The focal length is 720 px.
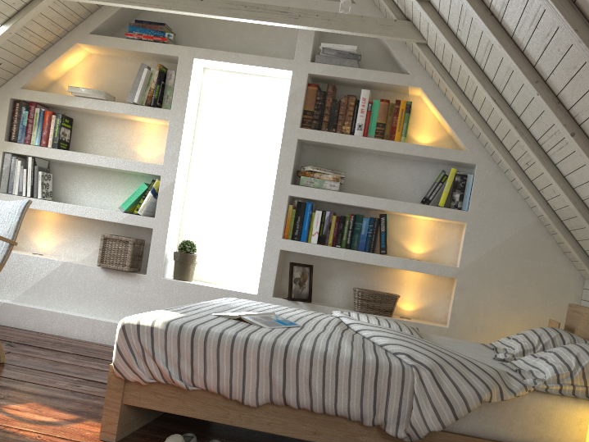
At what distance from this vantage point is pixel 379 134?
13.9 feet

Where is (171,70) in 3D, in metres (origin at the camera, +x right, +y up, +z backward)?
(-0.74, 0.89, -4.45)

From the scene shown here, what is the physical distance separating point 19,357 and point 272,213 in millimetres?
1596

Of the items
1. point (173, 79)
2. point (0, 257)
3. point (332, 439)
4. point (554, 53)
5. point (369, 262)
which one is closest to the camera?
point (554, 53)

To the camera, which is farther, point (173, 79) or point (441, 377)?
point (173, 79)

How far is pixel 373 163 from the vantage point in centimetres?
440

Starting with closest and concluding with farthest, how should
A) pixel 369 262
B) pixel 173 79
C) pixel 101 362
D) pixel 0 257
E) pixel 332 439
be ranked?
pixel 332 439 < pixel 0 257 < pixel 101 362 < pixel 369 262 < pixel 173 79

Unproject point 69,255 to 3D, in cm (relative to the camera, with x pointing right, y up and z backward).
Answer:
(-145, -23, -468)

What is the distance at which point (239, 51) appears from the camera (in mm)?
4570

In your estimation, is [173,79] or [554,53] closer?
[554,53]

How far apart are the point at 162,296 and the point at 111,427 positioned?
192 cm

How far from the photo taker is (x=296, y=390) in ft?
7.60

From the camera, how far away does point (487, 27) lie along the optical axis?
8.10ft

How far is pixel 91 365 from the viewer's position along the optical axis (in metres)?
3.67

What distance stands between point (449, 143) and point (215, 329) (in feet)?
7.78

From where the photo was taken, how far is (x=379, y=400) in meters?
2.26

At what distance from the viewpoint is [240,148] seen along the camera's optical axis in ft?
15.4

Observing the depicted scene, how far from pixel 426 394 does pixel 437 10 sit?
1.67 m

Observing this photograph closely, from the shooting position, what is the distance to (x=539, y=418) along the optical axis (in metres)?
2.24

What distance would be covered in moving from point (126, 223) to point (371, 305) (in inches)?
61.6

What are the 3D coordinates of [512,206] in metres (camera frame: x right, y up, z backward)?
(1.22, 0.08, -4.05)

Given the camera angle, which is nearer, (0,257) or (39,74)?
(0,257)

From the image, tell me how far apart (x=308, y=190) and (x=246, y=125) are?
735 millimetres
